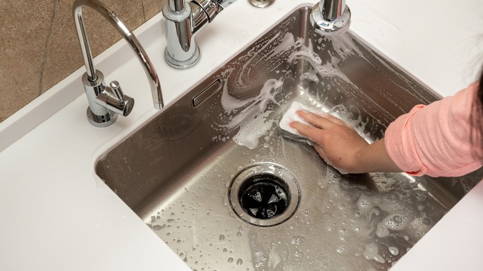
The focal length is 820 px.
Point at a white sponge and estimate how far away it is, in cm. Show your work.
Pixel: (295, 117)
Edges: (281, 128), (308, 106)
Span in the image = sqrt((308 - 281)^2 + (128 - 106)^2) = 35 px
Physical span ≈ 5.9 cm
Distance = focal length * physical span / span in the image = 820 * 5.9 / 35 = 138.2 cm
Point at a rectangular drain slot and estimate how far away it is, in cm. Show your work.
Pixel: (207, 93)
Edges: (192, 104), (220, 81)
Span in the image = sqrt((220 - 192)^2 + (104 - 81)^2) = 36 px
Physical span ≈ 5.8 cm
Distance = focal length * physical span / span in the image = 820 * 5.8 / 36 = 132.1 cm
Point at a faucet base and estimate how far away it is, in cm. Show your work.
Pixel: (182, 62)
Edges: (166, 60), (199, 59)
Span in the image = sqrt((199 - 166)^2 + (60 - 59)^2) = 33 px
Physical span ≈ 5.1 cm
Distance = focal length * physical span / span in the image = 820 * 5.1 / 33 = 126.7 cm
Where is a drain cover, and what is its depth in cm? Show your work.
Pixel: (264, 194)
Edges: (229, 195), (299, 193)
Span in the image = sqrt((299 - 229)^2 + (195 - 193)^2) = 70 px
Physical span ≈ 11.8 cm
Distance = focal length * physical span / span in the image = 820 * 11.8 / 70 = 138.2 cm
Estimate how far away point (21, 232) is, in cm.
111.5
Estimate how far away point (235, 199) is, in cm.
135.3
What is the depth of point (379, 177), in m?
1.37
